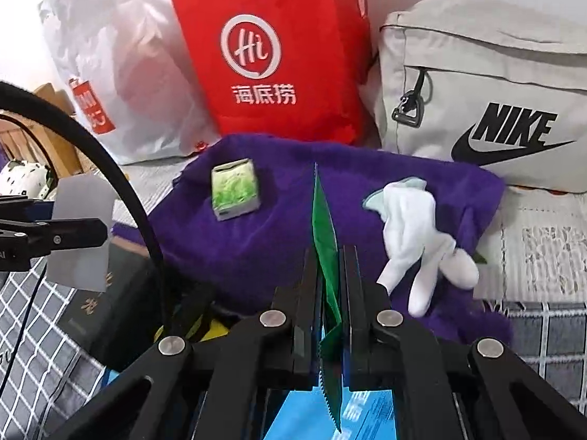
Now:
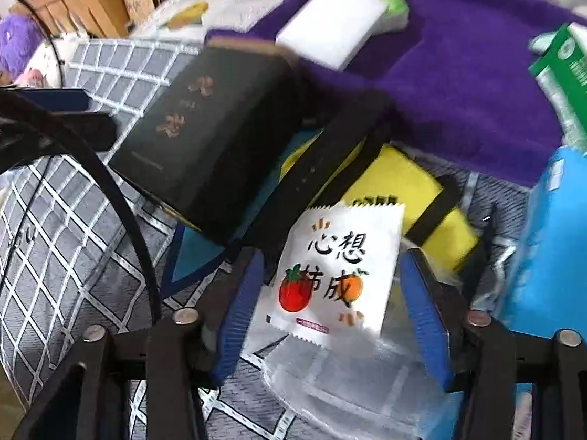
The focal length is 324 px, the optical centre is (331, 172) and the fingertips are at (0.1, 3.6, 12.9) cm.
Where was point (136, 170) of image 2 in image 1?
[71, 332]
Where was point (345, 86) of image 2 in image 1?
[194, 277]
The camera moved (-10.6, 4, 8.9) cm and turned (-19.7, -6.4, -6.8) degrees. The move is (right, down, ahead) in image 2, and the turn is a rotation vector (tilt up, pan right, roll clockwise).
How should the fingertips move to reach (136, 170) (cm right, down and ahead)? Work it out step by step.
Same point in image 1: (71, 332)
Lens distortion: too large to triangulate
Depth ≈ 15.8 cm
Right of the camera ≈ -10.9 cm
Down from the camera ≈ -0.1 cm
Offset = (right, down, depth) - fingertips = (-10.9, -0.1, 15.8) - (0.1, 3.6, 12.9) = (-11.0, -3.7, 2.9) cm
If I closed now, would that point be between the fingertips? no
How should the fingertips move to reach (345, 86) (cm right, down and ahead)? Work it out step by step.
Same point in image 1: (194, 277)
Lens distortion: too large to triangulate
Depth ≈ 19.9 cm
Right of the camera = (x - centre x) × depth / focal length = (345 - 331) × 19.9 / 324 = 0.9 cm
Down from the camera = (y - centre y) × depth / focal length = (86 - 172) × 19.9 / 324 = -5.3 cm
Offset = (right, down, depth) - fingertips = (0.9, -5.3, 19.9) - (0.1, 3.6, 12.9) = (0.8, -8.9, 7.0) cm
If I closed now, would that point be between the fingertips? no
